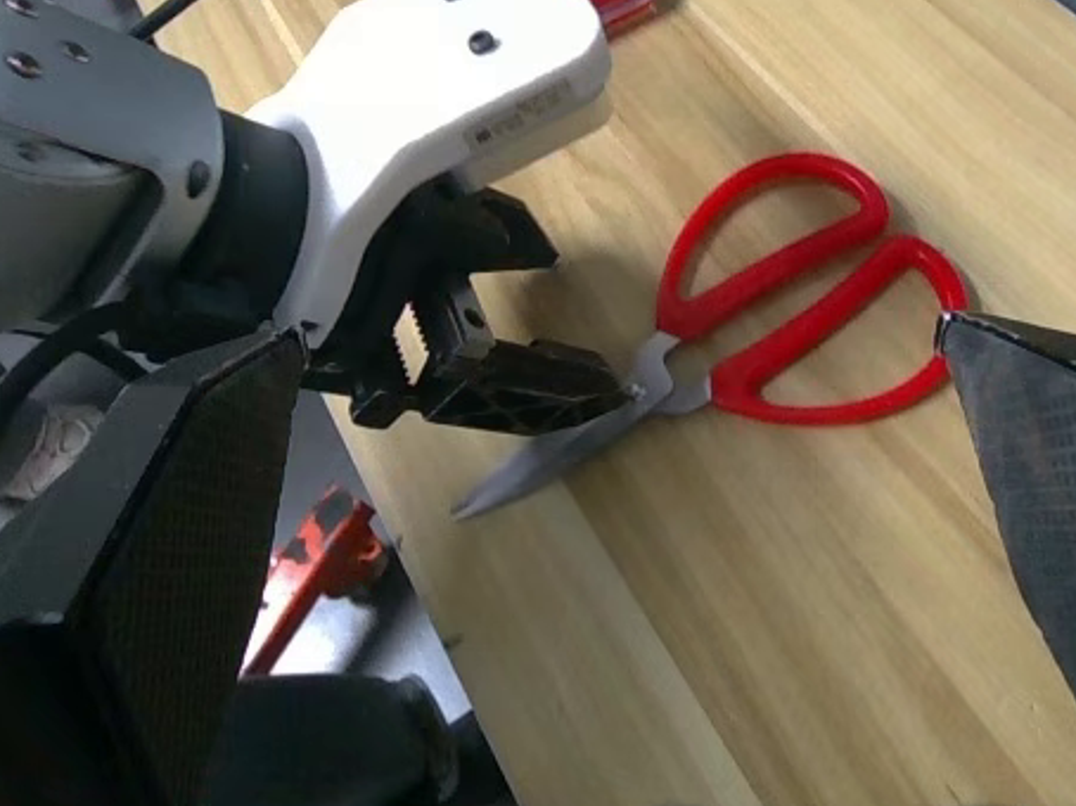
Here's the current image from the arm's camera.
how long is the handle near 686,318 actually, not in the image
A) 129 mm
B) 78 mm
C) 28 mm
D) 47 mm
B)
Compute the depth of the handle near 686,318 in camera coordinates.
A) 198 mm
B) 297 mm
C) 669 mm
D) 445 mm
B)
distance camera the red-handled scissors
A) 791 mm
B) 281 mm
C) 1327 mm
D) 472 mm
B)
